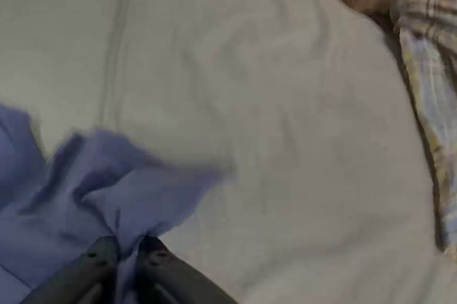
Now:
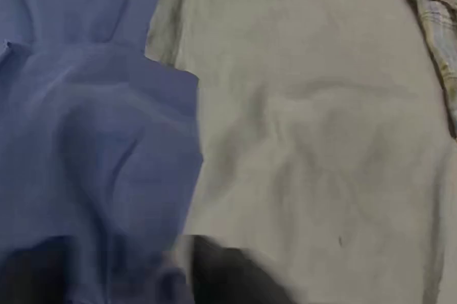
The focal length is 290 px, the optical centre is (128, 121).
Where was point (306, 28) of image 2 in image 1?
[256, 169]
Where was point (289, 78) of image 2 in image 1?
[225, 272]
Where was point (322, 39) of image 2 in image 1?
[277, 181]
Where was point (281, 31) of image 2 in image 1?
[221, 190]
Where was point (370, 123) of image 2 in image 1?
[328, 298]
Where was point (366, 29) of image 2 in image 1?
[339, 129]
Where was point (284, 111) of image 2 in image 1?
out of view
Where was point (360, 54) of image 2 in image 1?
[328, 186]
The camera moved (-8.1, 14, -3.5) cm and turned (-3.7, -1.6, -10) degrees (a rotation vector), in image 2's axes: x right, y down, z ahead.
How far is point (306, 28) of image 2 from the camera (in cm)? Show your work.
In image 1: (256, 169)
Lens distortion: too large to triangulate
Depth ≈ 25.6 cm
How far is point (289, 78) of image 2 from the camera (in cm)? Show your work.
In image 1: (225, 272)
Lens distortion: too large to triangulate
Depth ≈ 21.7 cm
